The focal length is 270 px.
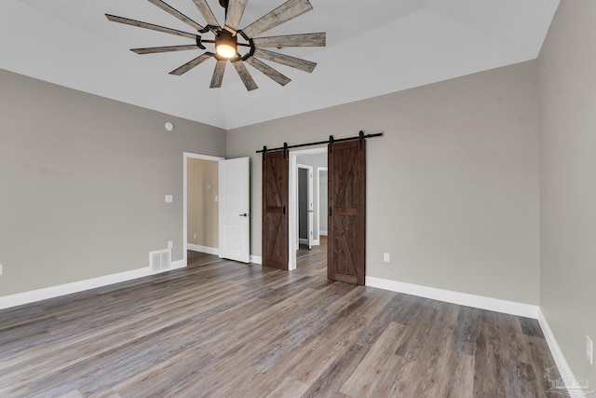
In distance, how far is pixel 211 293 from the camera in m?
3.69

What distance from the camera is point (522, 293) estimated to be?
293cm

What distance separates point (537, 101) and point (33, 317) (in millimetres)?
5899

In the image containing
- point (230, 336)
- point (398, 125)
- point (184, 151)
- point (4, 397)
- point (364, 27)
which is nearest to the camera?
point (4, 397)

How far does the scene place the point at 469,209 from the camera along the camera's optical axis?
3.22 metres

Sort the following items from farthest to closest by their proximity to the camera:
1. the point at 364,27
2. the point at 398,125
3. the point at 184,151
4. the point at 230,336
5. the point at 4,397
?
the point at 184,151 > the point at 398,125 > the point at 364,27 > the point at 230,336 > the point at 4,397

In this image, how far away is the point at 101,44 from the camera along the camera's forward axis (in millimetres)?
3330

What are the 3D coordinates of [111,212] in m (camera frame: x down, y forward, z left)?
(0.20, 4.09, 2.84)

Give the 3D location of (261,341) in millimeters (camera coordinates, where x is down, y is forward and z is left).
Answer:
(1303, 2455, 336)

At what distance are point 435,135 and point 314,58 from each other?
1.91m

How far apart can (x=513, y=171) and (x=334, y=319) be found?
256 cm

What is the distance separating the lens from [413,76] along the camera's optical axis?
3463 mm

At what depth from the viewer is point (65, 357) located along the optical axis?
7.25 ft

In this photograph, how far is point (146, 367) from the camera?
207cm

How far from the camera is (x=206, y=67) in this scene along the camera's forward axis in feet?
13.3

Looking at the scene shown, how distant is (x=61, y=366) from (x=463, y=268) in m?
4.04

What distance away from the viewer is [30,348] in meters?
2.35

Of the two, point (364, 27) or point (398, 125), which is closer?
point (364, 27)

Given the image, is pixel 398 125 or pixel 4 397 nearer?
pixel 4 397

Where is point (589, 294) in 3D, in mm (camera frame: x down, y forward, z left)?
(533, 1506, -1638)

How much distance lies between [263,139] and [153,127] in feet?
6.25

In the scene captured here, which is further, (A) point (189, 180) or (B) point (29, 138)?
(A) point (189, 180)

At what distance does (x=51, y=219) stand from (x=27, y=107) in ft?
4.65
